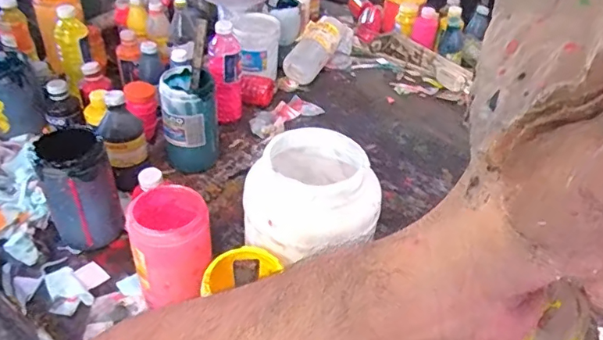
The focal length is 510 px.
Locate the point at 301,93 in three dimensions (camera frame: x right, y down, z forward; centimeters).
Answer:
(-0.1, -16.8, 113.0)

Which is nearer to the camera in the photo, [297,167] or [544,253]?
[544,253]

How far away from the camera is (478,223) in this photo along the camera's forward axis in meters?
0.196

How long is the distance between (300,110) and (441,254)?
2.923ft

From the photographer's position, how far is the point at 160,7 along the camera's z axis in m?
1.171

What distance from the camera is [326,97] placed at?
113.4cm

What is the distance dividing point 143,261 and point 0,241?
0.306 metres

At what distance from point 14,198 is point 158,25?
0.497 meters

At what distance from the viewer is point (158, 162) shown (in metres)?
0.903

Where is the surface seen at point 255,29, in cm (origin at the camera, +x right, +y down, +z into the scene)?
(-10.0, -30.3, 111.0)

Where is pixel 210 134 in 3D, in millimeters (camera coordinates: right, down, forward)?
(-158, -62, 893)

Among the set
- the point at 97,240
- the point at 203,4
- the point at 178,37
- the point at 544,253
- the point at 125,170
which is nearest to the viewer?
the point at 544,253

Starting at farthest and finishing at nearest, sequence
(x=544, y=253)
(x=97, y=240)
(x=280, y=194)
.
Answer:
(x=97, y=240)
(x=280, y=194)
(x=544, y=253)

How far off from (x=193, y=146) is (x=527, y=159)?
739 millimetres

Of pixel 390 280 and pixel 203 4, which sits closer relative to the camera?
pixel 390 280

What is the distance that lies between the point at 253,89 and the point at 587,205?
3.014ft

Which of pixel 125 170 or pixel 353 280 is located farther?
pixel 125 170

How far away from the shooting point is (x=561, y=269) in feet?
0.595

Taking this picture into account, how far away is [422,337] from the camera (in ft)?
0.701

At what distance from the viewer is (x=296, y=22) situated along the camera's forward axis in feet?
3.840

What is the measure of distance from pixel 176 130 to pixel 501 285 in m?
0.723

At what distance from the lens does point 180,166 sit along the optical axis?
0.913m

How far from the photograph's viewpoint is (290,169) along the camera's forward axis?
0.676 metres
